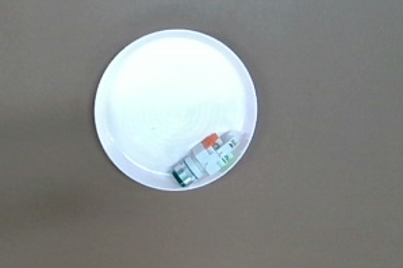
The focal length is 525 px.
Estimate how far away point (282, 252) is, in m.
0.645
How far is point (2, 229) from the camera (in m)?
0.642
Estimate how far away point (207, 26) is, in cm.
59.3
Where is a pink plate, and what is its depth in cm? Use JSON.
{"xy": [172, 92], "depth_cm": 60.6}
